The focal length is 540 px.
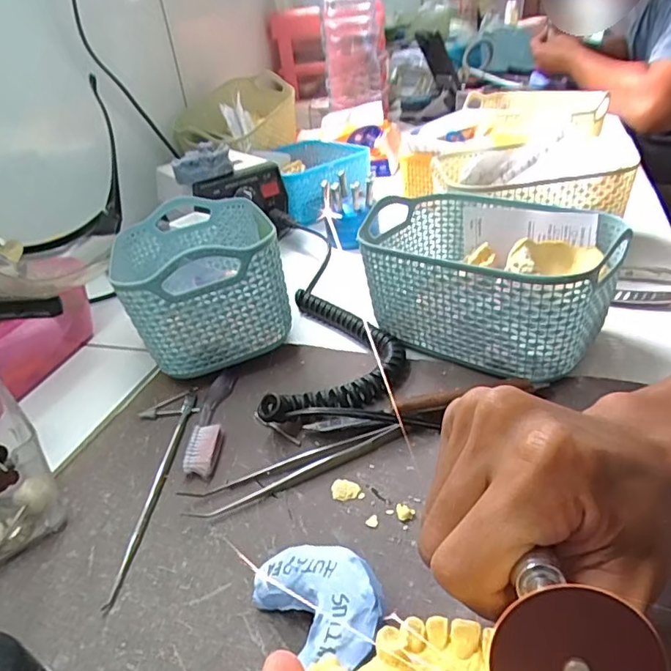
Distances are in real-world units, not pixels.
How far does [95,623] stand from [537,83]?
1.181 meters

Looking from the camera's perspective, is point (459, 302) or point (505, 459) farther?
point (459, 302)

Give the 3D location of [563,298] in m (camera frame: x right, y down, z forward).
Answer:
(0.129, -0.021, 0.309)

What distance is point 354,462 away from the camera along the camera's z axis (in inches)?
12.34

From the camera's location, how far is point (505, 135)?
0.641m

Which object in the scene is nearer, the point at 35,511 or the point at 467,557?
the point at 467,557

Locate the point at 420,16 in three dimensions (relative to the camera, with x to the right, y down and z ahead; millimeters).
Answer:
(226, -843, 1440)

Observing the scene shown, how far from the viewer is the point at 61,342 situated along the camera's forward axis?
449mm

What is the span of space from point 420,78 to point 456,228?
0.893 meters

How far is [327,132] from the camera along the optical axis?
776 mm

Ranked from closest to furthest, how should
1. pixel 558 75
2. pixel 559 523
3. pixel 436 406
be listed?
pixel 559 523, pixel 436 406, pixel 558 75

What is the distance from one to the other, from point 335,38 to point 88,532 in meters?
0.727

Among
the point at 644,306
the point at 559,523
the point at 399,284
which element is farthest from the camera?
the point at 644,306

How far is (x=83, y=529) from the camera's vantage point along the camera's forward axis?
297 millimetres

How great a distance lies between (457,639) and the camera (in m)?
0.154

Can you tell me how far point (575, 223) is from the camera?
0.380m

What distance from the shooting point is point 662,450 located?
0.659 feet

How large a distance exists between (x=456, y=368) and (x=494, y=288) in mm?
74

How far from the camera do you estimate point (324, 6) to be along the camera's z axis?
0.745 metres

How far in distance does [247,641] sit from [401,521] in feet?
0.298

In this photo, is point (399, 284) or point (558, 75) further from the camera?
point (558, 75)

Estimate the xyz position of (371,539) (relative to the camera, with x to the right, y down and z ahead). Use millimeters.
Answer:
(18, 101, 271)

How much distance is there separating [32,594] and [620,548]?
0.263 metres
